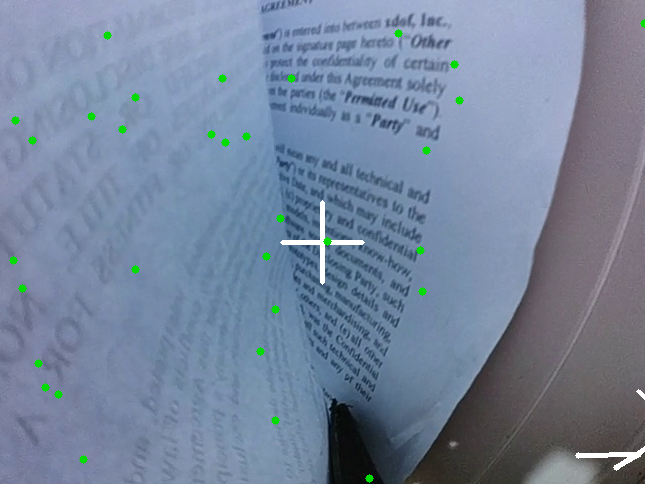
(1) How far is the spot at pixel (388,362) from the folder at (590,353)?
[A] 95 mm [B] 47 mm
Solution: B
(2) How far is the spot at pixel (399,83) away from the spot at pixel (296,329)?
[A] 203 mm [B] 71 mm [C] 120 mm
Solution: B
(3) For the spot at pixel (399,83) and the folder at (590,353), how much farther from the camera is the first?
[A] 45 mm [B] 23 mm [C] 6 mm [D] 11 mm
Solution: B
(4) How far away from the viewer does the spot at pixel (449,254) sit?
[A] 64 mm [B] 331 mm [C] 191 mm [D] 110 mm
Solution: A
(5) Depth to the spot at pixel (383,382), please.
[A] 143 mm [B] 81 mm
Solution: B
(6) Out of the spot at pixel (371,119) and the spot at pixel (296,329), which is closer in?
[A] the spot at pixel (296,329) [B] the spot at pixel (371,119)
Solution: B
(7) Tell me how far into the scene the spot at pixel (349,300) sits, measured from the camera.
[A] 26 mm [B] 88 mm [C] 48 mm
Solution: B
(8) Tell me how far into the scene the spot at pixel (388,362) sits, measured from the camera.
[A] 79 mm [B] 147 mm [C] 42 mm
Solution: A
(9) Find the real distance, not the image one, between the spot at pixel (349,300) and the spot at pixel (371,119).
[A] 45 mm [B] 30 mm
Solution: A
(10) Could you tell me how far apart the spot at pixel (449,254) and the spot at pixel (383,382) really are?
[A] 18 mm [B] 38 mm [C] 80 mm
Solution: B
